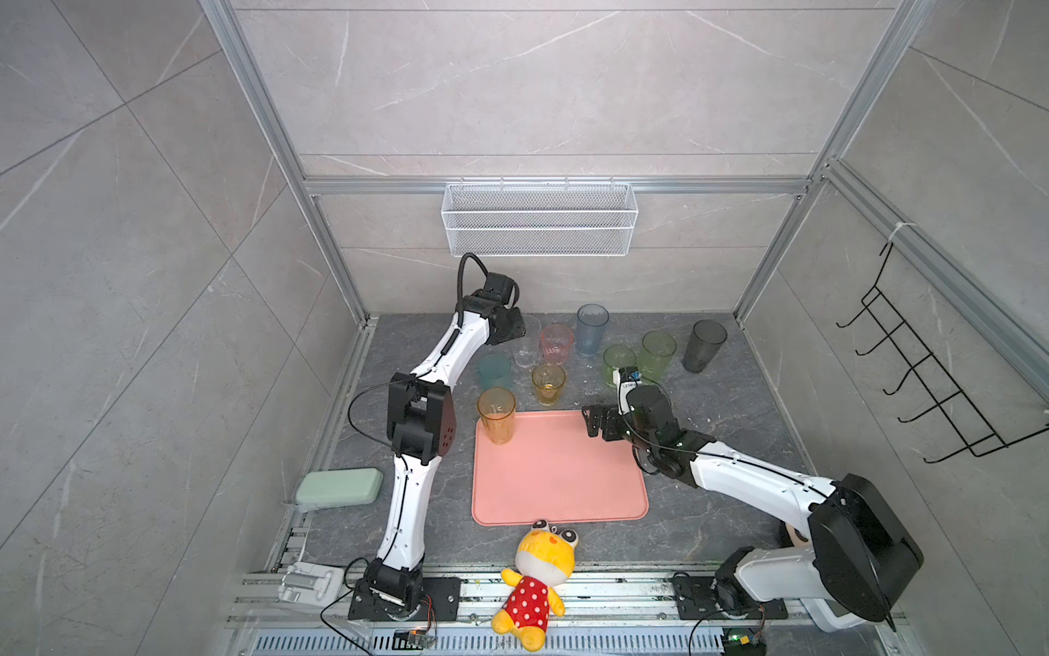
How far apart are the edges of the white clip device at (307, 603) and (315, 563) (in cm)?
6.6
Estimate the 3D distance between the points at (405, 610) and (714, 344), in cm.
88.1
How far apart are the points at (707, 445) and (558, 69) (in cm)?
73.9
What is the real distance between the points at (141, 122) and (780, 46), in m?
1.075
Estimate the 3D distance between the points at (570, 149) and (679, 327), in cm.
61.8
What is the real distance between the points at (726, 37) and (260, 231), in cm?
97.5
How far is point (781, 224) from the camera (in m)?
1.040
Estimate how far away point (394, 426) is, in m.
0.621
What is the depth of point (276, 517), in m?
0.884
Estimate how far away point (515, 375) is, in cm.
109.0
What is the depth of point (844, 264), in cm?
87.4
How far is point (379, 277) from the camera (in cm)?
116.9
